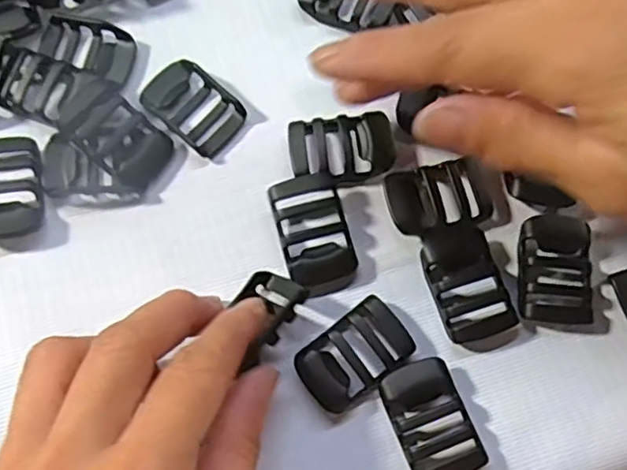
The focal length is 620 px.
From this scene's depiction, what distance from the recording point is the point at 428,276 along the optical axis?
220 millimetres

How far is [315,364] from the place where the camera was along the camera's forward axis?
0.207 m

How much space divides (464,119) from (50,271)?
0.505ft

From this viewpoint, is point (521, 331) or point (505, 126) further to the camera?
point (521, 331)

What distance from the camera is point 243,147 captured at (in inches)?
9.32

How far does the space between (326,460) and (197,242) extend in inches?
3.53

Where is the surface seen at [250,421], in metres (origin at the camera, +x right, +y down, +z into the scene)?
(-0.019, 0.057, 0.188)

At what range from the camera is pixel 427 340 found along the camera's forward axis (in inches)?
8.58

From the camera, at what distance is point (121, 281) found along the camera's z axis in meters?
0.225

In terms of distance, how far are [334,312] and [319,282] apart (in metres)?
0.012

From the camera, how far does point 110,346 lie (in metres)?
0.171

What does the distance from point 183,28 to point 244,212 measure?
0.083 meters

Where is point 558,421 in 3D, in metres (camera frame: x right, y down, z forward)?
(0.084, 0.064, 0.210)

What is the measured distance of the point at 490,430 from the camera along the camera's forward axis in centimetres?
20.8

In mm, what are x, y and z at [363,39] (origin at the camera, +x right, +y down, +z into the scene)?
(15, -58, 183)

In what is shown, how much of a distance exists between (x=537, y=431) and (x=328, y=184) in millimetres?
112

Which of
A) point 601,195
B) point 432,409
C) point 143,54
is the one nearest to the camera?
point 601,195

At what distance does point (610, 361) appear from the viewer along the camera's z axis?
0.215m

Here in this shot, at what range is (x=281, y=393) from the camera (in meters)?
0.211

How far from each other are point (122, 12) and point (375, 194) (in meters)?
0.129

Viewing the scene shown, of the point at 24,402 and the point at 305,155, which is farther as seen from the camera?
the point at 305,155

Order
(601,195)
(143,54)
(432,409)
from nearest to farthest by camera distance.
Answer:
(601,195)
(432,409)
(143,54)
